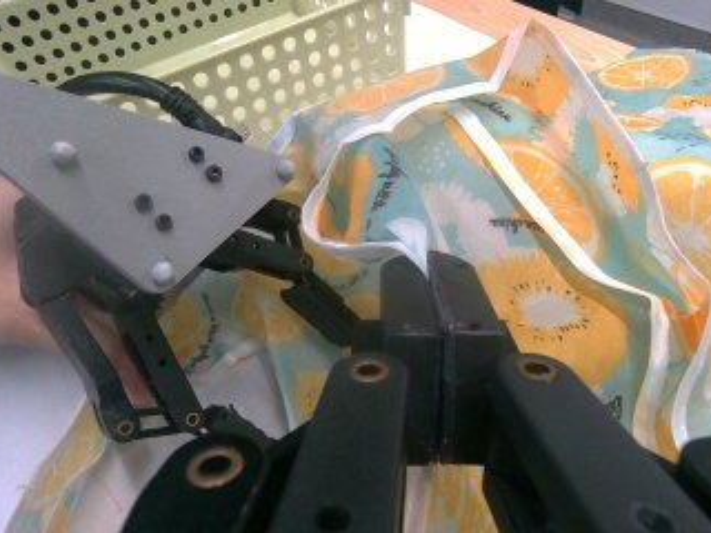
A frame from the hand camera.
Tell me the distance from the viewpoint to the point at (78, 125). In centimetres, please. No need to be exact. approx. 13 cm
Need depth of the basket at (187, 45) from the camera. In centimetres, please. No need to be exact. approx. 47 cm
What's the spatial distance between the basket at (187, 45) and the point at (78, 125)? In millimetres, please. approx. 390 mm
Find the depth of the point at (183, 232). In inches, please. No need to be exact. approx. 6 in
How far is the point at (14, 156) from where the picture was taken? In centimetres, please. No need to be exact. approx. 12 cm
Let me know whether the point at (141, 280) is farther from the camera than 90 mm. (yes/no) yes
